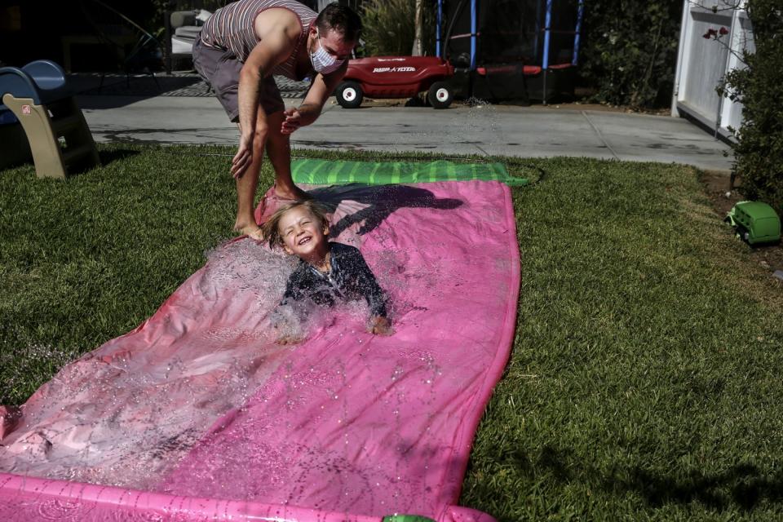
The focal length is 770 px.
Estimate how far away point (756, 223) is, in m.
5.230
